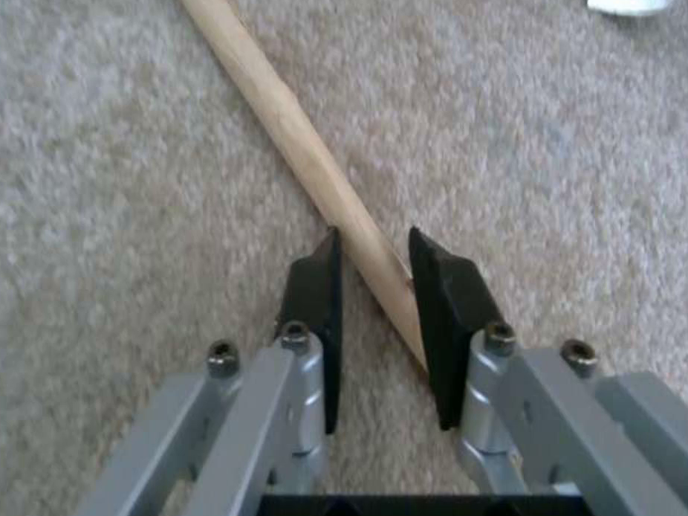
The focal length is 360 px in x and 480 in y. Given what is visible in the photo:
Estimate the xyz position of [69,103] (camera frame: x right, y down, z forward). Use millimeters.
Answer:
(-102, -43, 133)

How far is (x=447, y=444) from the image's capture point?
132 mm

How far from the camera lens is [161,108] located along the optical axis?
141mm

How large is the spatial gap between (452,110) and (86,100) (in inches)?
6.22

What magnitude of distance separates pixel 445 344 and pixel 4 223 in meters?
0.14

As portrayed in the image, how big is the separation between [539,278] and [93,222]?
17.9 centimetres

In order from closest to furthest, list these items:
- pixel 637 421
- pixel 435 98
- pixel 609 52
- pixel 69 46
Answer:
pixel 637 421 < pixel 69 46 < pixel 435 98 < pixel 609 52

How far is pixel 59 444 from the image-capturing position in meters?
0.10

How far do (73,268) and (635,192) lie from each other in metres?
0.26

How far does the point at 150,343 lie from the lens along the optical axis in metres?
0.12

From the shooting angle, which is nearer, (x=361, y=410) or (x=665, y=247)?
(x=361, y=410)

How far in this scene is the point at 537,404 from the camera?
0.221 feet

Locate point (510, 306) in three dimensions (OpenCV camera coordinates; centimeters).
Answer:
(7.1, 1.6, 15.3)

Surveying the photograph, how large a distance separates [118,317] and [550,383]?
123 mm

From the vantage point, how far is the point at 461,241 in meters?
0.16

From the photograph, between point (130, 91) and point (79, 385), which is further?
point (130, 91)

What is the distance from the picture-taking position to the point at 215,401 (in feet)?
0.26

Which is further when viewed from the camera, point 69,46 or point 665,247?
point 665,247

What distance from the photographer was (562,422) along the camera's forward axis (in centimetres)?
6.1

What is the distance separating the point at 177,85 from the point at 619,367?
21.0 cm

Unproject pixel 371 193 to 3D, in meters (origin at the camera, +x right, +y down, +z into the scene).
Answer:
(0.012, -0.021, 0.153)

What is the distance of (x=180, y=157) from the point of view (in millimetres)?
137

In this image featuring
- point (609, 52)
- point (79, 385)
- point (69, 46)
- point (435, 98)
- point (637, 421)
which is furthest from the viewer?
point (609, 52)
